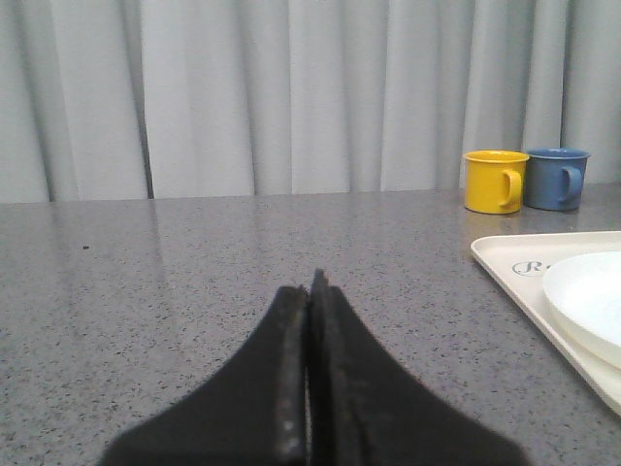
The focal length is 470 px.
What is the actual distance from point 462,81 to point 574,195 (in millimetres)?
228

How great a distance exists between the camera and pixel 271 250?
1.615 ft

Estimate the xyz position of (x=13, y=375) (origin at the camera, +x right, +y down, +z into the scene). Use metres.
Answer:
(-0.185, 0.102, 0.298)

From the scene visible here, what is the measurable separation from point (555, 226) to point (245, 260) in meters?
0.346

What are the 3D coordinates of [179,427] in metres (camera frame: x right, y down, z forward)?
(-0.016, 0.027, 0.060)

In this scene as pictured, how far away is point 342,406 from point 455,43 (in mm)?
691

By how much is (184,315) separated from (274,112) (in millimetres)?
401

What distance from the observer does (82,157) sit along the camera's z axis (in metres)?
0.694

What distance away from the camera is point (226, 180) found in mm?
710

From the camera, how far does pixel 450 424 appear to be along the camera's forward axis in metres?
0.063

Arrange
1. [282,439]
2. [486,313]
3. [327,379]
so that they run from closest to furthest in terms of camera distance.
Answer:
1. [282,439]
2. [327,379]
3. [486,313]

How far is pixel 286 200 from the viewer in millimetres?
694

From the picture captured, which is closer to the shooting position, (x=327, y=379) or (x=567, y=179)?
(x=327, y=379)

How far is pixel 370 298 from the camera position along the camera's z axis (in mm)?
379

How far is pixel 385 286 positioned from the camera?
1.304 feet

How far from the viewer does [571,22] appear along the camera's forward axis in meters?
0.684

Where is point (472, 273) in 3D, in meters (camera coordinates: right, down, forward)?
(0.141, 0.054, 0.419)

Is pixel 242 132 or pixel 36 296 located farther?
pixel 242 132

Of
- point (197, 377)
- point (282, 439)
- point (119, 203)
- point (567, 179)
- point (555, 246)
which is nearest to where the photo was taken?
point (282, 439)

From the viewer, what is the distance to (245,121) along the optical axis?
687 mm

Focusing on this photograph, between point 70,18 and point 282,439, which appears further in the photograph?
point 70,18

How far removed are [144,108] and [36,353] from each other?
1.491 ft
